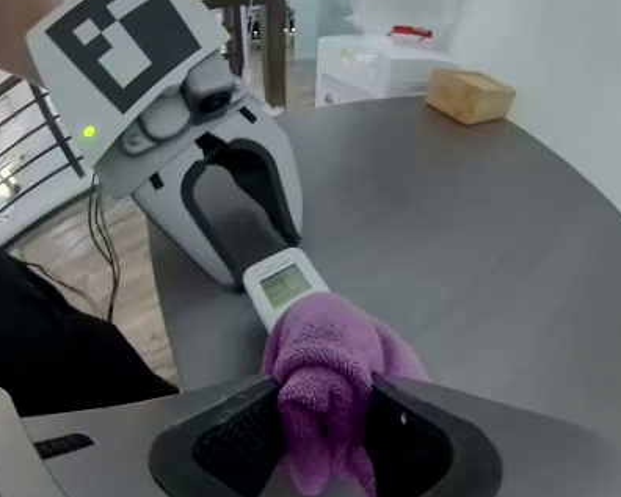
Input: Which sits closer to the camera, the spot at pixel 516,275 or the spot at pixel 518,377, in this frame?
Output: The spot at pixel 518,377.
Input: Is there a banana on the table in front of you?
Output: No, there isn't.
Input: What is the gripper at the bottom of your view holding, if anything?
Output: It is holding a purple cloth between its black fingers.
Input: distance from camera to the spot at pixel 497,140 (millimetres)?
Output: 370 mm.
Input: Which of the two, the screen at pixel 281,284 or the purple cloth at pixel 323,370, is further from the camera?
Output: The screen.
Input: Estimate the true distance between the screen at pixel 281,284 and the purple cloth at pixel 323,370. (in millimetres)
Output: 84 mm.
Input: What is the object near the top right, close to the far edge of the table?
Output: A brown, wooden-looking box or block
